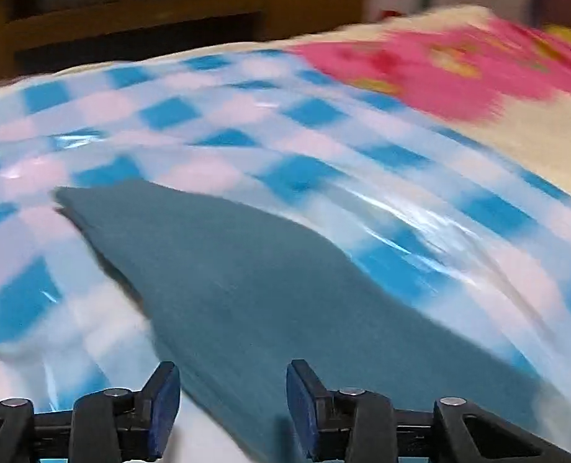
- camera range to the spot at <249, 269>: 24 cm
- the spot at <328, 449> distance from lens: 9 cm
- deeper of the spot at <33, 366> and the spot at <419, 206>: the spot at <419, 206>
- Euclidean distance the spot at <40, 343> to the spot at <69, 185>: 17 cm
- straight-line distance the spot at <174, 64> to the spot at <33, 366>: 47 cm
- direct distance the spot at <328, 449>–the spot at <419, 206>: 26 cm
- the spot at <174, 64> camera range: 57 cm
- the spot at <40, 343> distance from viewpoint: 21 cm
